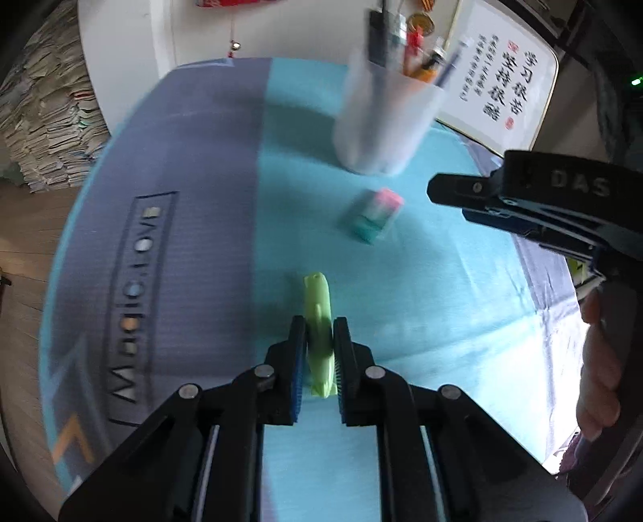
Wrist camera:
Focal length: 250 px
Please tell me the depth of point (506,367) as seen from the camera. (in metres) Approx. 0.143 metres
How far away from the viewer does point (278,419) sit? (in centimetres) Approx. 6.5 centimetres
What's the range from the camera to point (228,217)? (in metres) Approx. 0.155 metres
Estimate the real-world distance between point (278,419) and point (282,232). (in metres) Approx. 0.115 metres
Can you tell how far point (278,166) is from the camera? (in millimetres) Approx. 182 millimetres
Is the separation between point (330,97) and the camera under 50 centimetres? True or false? True
